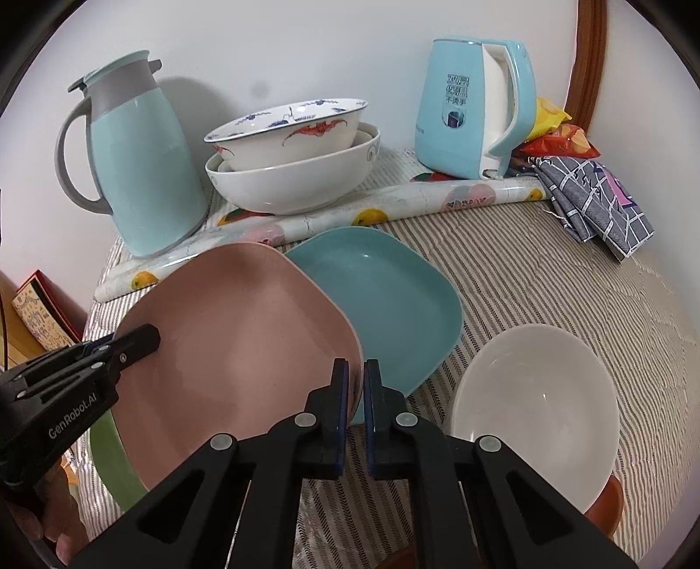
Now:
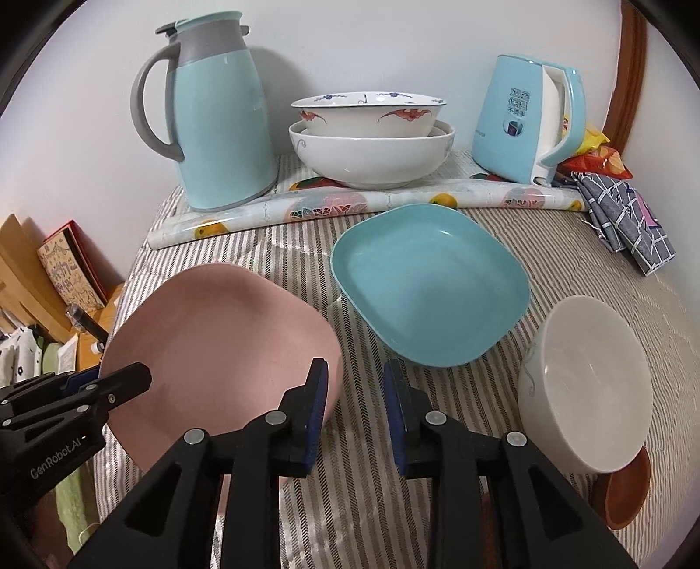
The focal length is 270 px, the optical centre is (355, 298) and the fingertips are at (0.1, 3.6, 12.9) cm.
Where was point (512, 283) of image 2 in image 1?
[444, 309]
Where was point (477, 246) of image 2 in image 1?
[403, 267]
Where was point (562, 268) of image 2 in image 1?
[516, 272]
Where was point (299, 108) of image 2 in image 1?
[210, 143]
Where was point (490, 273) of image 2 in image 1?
[419, 295]
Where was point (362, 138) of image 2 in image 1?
[268, 168]
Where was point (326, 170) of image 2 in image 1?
[244, 203]
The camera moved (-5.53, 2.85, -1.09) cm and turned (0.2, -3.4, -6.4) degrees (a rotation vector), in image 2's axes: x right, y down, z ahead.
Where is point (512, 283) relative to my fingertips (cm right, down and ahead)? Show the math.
In image 1: (444, 309)
Lens distortion: too large to triangulate
Depth ≈ 19.5 cm
Right of the camera ≈ 13.0 cm
Down from the camera ≈ -1.2 cm
Offset = (right, down, depth) - fingertips = (13.0, -1.2, 19.5) - (0.1, 3.6, 12.9) = (12.9, -4.8, 6.6) cm
Is that point where the fingertips would close? no
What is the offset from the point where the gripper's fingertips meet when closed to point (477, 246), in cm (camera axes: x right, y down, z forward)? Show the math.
In image 1: (403, 267)
Lens distortion: too large to triangulate
Depth ≈ 22.3 cm
Right of the camera ≈ 11.0 cm
Down from the camera ≈ -4.7 cm
Offset = (right, down, depth) - fingertips = (11.0, -4.7, 22.3) - (0.1, 3.6, 12.9) = (10.9, -8.3, 9.4) cm
Is that point where the fingertips would close? no
